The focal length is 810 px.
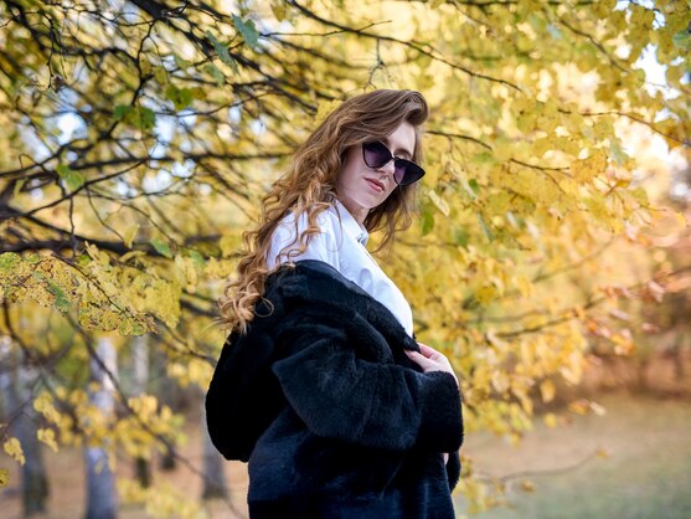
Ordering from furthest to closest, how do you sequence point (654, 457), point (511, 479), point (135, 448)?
point (654, 457), point (135, 448), point (511, 479)

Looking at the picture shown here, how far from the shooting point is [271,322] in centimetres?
201

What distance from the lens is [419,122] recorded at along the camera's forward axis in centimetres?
249

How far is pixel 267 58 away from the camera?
446 cm

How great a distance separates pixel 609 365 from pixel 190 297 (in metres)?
14.7

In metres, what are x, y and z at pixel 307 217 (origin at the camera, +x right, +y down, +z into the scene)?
(-0.10, -0.11, 2.14)

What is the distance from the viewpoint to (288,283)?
1.99m

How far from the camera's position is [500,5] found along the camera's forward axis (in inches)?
134

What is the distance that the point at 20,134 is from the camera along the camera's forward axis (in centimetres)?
545

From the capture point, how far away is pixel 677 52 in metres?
2.90

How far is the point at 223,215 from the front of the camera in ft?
32.1

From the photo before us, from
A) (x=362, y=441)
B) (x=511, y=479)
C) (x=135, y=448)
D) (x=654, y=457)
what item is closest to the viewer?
(x=362, y=441)

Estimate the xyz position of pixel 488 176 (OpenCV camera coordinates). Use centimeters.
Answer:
(57, -33, 329)

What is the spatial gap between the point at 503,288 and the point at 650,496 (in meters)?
8.59

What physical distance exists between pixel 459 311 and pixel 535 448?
460 inches

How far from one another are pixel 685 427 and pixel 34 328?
11.3m

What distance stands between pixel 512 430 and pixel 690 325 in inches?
468

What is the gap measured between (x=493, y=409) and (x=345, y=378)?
274cm

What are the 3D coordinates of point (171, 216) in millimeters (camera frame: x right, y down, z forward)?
(-1392, -343, 6504)

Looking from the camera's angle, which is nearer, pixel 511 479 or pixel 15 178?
pixel 15 178

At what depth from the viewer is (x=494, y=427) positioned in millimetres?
4494

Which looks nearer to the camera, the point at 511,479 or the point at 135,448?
the point at 511,479
